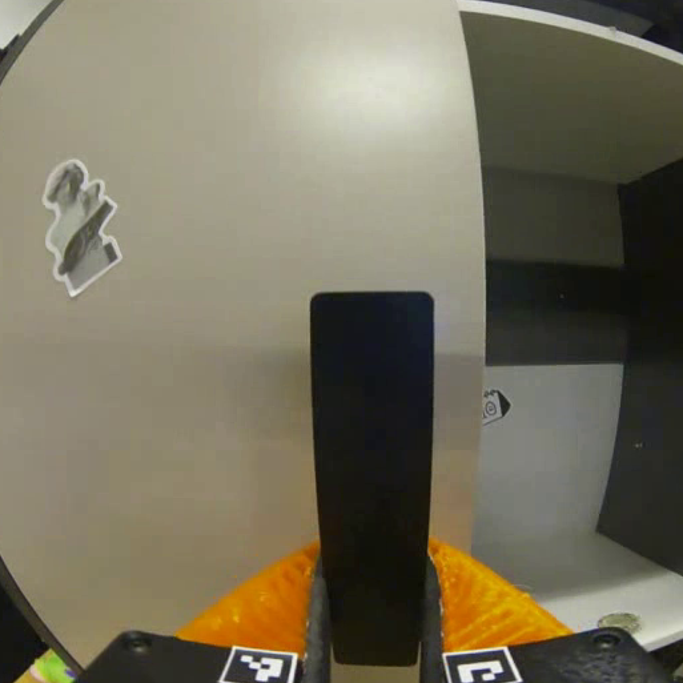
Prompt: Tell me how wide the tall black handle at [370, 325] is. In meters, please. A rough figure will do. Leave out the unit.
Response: 0.03

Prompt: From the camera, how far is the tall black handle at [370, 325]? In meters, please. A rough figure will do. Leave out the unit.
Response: 0.10

